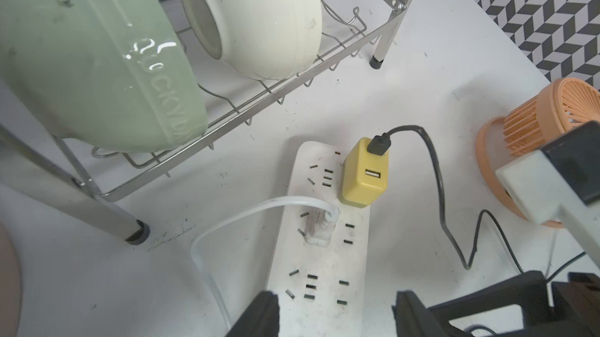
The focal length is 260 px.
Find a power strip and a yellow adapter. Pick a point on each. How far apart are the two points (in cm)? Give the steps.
Power strip: at (315, 277), depth ~ 19.8 cm
Yellow adapter: at (364, 181), depth ~ 19.3 cm
Offset across the image ~ 7.9 cm
Depth offset = 19.8 - 19.3 = 0.5 cm
Distance = sqrt(offset across the image**2 + depth offset**2) = sqrt(7.9**2 + 0.5**2) = 7.9 cm
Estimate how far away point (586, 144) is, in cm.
11.4
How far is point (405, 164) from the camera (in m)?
0.294
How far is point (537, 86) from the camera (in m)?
0.454
